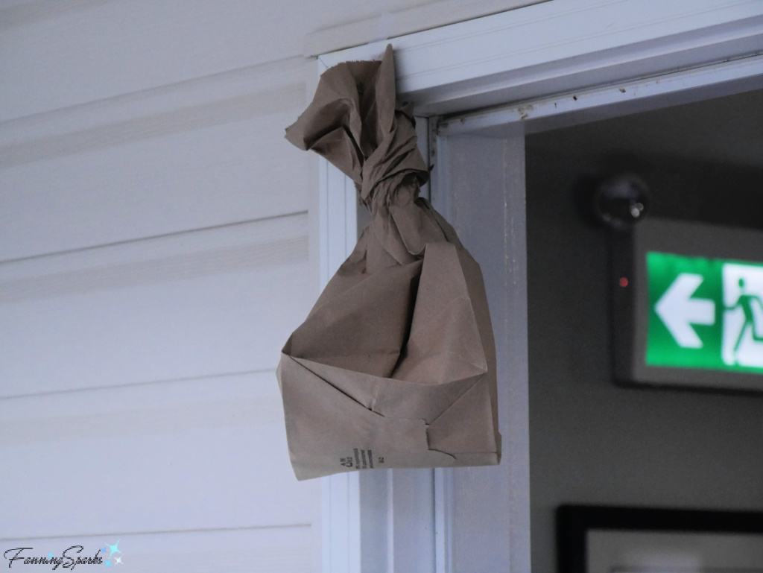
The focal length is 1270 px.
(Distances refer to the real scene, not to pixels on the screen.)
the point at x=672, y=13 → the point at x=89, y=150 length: 53 cm
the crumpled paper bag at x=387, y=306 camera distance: 89 cm
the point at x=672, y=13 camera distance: 88 cm
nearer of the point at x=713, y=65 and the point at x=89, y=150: The point at x=713, y=65
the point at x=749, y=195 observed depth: 98 cm
